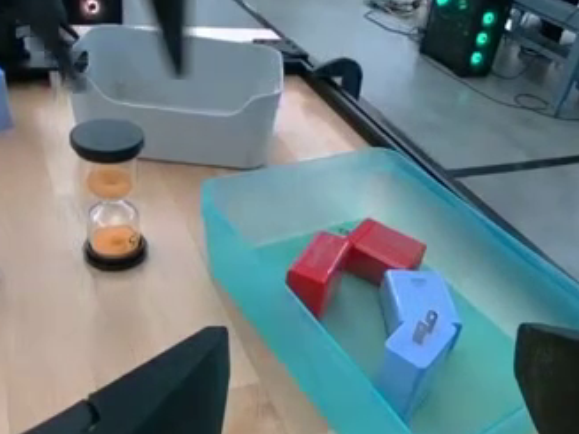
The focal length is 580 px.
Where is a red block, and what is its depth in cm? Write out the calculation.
Pixel: (317, 268)
Endpoints: (297, 258), (337, 281)
Span in pixels = √((337 - 297)² + (281 - 258)²) = 46 px
Actual span ≈ 3.1 cm
Distance = focal length × actual span / span in pixels = 580 × 3.1 / 46 = 39.1 cm
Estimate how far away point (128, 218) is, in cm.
41.5
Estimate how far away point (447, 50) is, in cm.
354.6
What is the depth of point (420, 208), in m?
0.48
